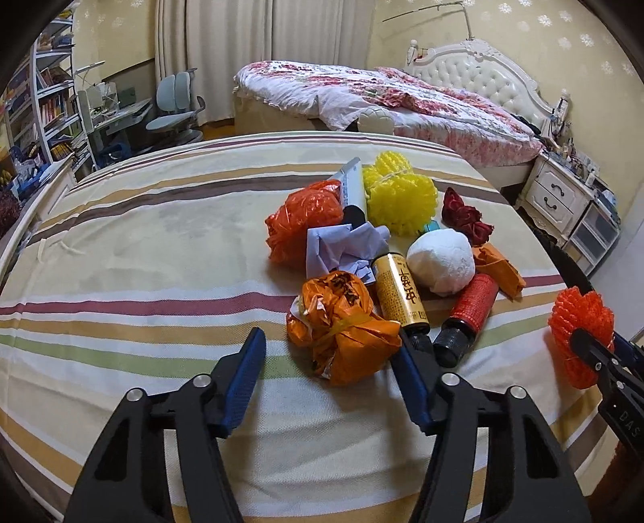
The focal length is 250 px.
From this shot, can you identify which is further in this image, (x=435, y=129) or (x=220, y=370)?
(x=435, y=129)

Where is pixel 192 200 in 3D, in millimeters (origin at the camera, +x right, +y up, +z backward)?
(-133, 70, -213)

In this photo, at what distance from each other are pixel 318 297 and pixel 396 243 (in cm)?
10.0

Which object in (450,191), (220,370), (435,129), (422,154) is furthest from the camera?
(435,129)

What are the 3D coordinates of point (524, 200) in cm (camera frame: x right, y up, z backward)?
(152.1, 53.6, -137.0)

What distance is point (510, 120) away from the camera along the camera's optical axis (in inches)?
39.92

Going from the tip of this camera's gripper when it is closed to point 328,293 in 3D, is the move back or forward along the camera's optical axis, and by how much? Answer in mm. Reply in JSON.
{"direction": "back", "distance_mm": 18}

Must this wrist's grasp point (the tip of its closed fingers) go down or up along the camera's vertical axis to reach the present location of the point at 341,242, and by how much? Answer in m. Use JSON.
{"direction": "up", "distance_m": 0.050}

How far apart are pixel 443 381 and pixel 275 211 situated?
0.180 meters

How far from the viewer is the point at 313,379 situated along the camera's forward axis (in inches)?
4.56

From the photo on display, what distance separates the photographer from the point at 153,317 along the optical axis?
0.129 metres

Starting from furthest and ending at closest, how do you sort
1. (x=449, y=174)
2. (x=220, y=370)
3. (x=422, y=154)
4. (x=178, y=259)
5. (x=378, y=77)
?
1. (x=378, y=77)
2. (x=422, y=154)
3. (x=449, y=174)
4. (x=178, y=259)
5. (x=220, y=370)

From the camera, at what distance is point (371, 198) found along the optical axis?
179 mm

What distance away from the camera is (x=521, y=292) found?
0.535 ft

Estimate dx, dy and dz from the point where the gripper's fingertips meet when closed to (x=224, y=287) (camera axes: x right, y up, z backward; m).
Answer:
(-0.065, 0.024, -0.019)

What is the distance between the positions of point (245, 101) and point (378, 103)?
133.6cm

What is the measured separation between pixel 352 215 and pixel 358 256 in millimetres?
29

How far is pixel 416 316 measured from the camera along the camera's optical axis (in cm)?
12.1

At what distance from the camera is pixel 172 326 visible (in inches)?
5.01

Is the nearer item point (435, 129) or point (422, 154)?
point (422, 154)

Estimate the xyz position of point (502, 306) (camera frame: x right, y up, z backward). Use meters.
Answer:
(0.135, -0.028, -0.152)

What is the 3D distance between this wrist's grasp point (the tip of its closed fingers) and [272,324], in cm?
3.0

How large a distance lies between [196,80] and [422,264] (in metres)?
2.807

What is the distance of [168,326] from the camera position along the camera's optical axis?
127 mm

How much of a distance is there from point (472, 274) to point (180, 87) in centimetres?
248.2

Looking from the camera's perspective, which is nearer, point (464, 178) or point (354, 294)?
point (354, 294)

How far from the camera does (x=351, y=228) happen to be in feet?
0.467
